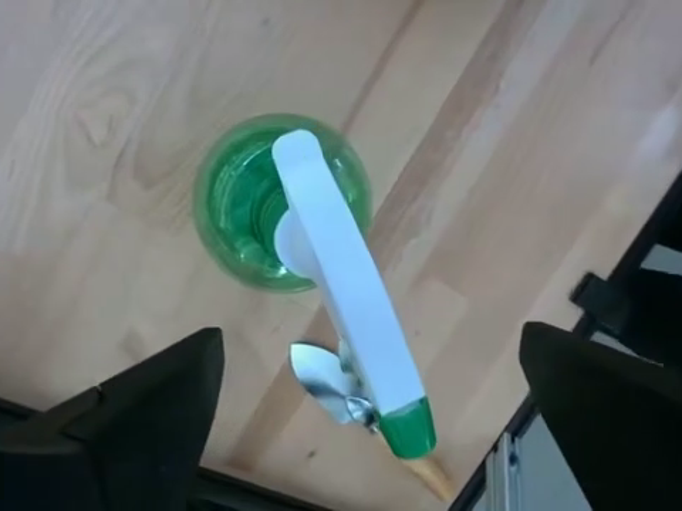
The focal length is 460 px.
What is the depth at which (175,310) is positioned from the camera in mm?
258

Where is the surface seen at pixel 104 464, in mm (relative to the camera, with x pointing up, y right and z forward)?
(-28, -32, 60)

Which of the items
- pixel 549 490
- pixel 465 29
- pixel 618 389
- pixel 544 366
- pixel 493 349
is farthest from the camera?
pixel 549 490

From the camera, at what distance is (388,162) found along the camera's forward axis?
272mm

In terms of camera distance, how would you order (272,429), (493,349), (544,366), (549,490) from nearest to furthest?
(544,366) < (272,429) < (493,349) < (549,490)

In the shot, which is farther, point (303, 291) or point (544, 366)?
point (303, 291)

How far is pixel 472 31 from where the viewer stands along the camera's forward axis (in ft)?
0.876

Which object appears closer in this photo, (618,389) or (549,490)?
(618,389)

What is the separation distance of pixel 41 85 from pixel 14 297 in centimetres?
10.8

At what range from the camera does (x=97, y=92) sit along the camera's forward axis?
8.70 inches

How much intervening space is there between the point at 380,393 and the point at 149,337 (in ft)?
0.618

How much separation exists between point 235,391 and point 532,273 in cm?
21.4

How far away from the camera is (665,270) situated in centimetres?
35.6

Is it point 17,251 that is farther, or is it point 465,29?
point 465,29

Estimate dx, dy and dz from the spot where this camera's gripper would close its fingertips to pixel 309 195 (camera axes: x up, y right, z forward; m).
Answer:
(0.035, -0.015, 0.004)

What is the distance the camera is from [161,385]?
75 millimetres

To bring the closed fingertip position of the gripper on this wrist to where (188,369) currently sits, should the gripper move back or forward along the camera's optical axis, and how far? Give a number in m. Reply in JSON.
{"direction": "back", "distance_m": 0.025}

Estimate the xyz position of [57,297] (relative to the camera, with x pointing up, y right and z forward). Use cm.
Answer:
(-2.2, -15.1, 23.9)

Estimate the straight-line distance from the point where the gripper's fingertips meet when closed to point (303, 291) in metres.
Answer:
0.164

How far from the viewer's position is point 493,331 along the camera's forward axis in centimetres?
32.6

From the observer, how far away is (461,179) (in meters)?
0.289

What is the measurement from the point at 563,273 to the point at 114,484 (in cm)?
32.8

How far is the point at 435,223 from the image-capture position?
29.1 centimetres

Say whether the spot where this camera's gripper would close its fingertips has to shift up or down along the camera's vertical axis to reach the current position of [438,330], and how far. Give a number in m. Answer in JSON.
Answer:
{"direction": "down", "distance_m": 0.030}

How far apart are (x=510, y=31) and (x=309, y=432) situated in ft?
0.915

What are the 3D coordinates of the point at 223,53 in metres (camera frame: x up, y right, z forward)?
(0.103, -0.060, 0.233)
